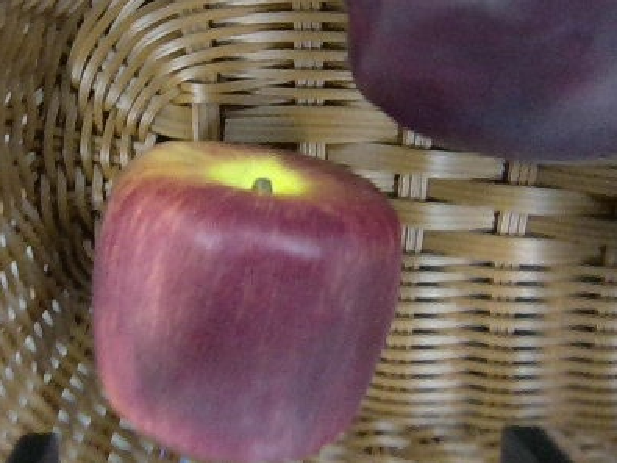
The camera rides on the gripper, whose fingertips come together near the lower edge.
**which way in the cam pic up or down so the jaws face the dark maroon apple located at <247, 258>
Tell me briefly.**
Shift up.

